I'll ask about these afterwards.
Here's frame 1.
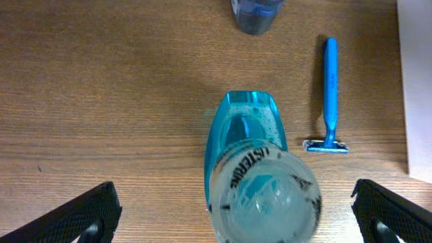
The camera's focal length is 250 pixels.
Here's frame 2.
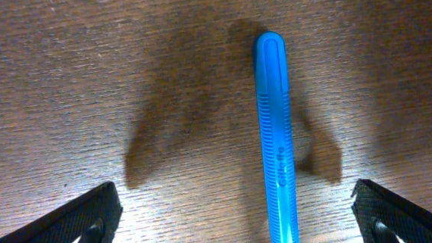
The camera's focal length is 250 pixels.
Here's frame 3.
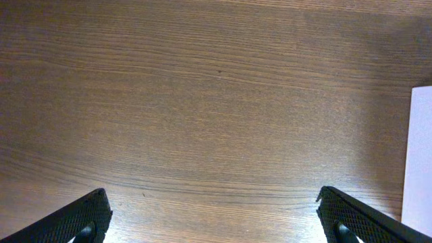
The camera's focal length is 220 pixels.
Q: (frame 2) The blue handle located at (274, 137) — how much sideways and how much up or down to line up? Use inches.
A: right: 0.5, then up: 1.0
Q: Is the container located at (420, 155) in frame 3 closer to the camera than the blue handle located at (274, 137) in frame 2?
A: No.
